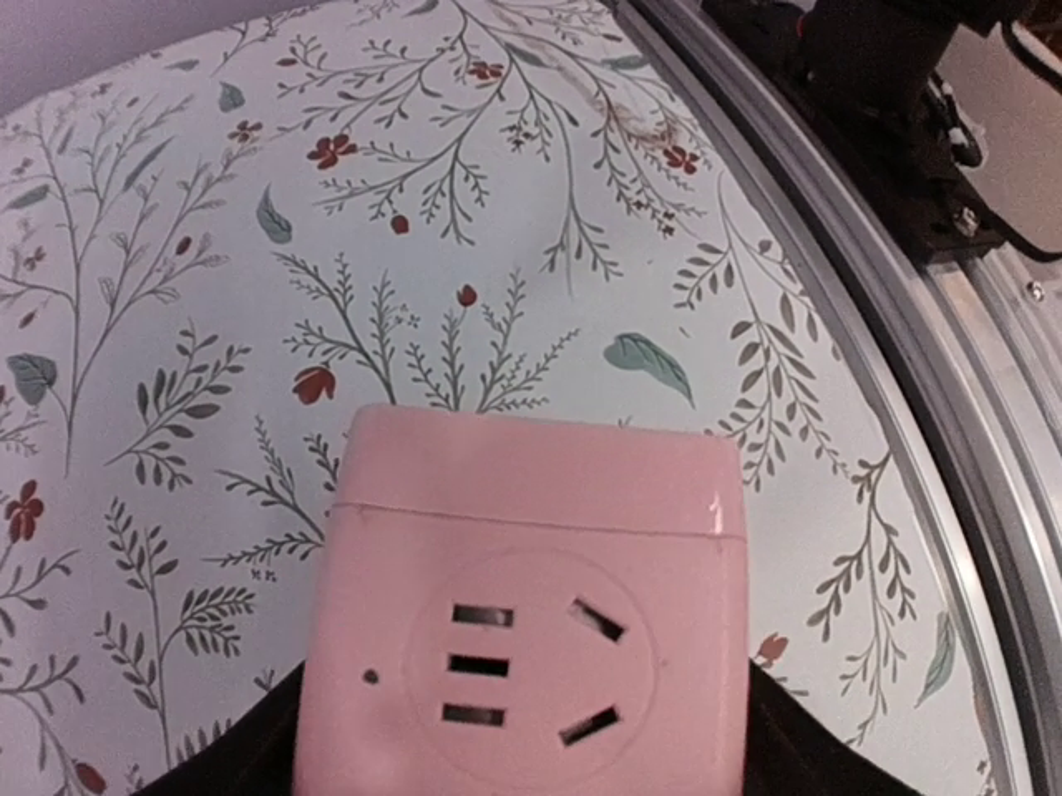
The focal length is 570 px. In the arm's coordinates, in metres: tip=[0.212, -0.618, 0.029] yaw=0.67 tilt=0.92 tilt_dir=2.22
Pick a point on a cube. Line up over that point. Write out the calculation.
Cube: pixel (523, 614)
Spot straight below the gripper: (528, 681)
Error right in the image ≈ -0.003 m
Error up in the image ≈ 0.010 m
Image right, in the arm's axes = (cos(yaw), sin(yaw)) = (cos(0.67), sin(0.67)) = (0.784, 0.621)
Image up, in the arm's axes = (-sin(yaw), cos(yaw)) = (-0.621, 0.784)
Move = error right × image right + error up × image up = -0.003 × (0.784, 0.621) + 0.010 × (-0.621, 0.784) = (-0.009, 0.006) m
Target = tip + move = (0.212, -0.618) + (-0.009, 0.006) = (0.203, -0.612) m
Length of the move = √((-0.009)² + 0.006²) = 0.011 m
Lined up to begin with (within 0.02 m)? 0.011 < 0.02, so yes
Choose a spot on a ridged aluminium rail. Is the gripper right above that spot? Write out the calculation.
Ridged aluminium rail: pixel (996, 498)
Spot straight below the gripper: (528, 681)
Error right in the image ≈ 0.157 m
Error up in the image ≈ 0.037 m
Image right, in the arm's axes = (cos(yaw), sin(yaw)) = (cos(0.67), sin(0.67)) = (0.784, 0.621)
Image up, in the arm's axes = (-sin(yaw), cos(yaw)) = (-0.621, 0.784)
Move = error right × image right + error up × image up = 0.157 × (0.784, 0.621) + 0.037 × (-0.621, 0.784) = (0.100, 0.127) m
Target = tip + move = (0.212, -0.618) + (0.100, 0.127) = (0.312, -0.491) m
Length of the move = √(0.100² + 0.127²) = 0.162 m
Lined up (within 0.02 m)? 0.162 ≥ 0.02, so no
